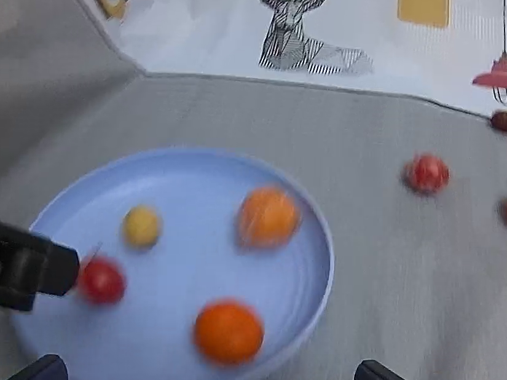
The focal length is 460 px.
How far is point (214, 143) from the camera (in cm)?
38.2
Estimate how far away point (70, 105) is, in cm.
39.6
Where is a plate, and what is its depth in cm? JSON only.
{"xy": [128, 354], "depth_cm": 25.1}
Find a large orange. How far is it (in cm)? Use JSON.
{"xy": [227, 326], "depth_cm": 23.3}
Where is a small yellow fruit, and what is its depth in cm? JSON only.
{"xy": [142, 224], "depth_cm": 29.6}
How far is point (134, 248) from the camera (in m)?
0.302
